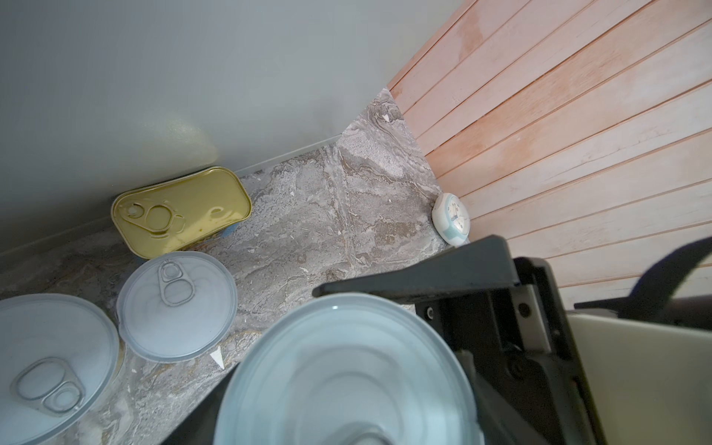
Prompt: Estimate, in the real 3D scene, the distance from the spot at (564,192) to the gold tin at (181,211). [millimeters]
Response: Roughly 683 millimeters in a straight line.

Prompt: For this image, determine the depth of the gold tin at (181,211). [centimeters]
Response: It's about 21.3 centimeters away.

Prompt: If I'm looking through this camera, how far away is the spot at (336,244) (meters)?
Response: It's about 0.362 meters away.

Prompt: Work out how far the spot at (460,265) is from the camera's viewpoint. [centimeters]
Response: It's about 10.2 centimeters away.

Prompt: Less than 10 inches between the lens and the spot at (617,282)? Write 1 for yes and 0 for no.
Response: 0

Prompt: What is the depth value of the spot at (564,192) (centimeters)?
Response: Around 52.9 centimeters.

